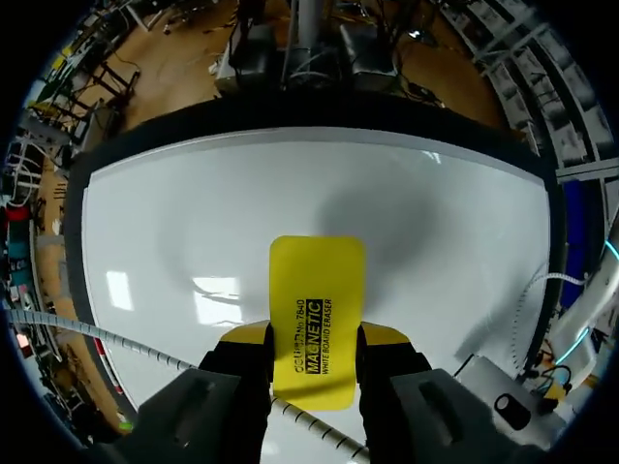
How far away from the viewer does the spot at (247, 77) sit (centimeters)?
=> 63.7 centimeters.
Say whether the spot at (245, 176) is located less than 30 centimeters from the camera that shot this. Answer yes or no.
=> Yes.
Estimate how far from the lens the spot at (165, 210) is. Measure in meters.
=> 0.178 meters.
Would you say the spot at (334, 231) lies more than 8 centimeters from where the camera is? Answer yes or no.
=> Yes.
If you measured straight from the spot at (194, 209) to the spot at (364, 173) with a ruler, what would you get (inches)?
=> 6.7 inches.
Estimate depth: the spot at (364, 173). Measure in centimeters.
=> 18.4 centimeters.
